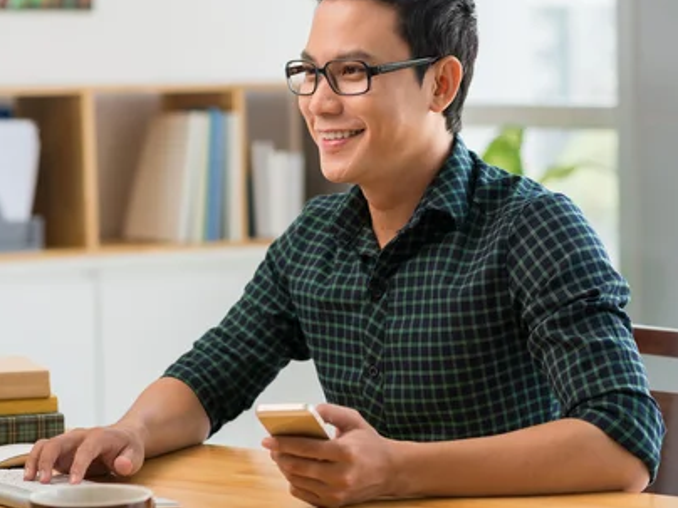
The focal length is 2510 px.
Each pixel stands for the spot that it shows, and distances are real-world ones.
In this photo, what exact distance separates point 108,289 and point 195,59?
656 millimetres

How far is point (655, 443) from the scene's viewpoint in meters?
2.74

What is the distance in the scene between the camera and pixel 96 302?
602cm

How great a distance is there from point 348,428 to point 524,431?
20 cm

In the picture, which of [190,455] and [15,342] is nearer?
[190,455]

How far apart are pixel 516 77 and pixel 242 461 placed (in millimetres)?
3538

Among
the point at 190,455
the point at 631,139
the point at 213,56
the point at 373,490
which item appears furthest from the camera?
the point at 213,56

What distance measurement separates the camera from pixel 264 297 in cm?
341

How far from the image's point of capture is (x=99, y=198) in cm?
651

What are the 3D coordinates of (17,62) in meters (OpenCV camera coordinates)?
(-0.76, -0.45, 5.94)

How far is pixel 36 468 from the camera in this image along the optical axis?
9.30 ft

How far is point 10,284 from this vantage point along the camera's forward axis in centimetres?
585

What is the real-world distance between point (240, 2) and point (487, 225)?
11.0 ft

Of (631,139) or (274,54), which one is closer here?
(631,139)

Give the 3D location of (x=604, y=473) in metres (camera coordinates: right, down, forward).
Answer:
(0.28, 0.23, 2.68)

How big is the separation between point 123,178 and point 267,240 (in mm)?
448

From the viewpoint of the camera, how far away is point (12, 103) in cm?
634

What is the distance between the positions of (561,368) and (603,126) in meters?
2.90

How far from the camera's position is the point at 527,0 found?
637 cm

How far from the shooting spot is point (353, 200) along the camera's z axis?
3.34 metres

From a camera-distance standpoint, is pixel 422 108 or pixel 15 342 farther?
pixel 15 342

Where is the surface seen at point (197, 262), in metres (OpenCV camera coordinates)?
(-0.35, 0.02, 6.22)

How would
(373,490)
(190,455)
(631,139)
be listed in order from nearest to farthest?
1. (373,490)
2. (190,455)
3. (631,139)
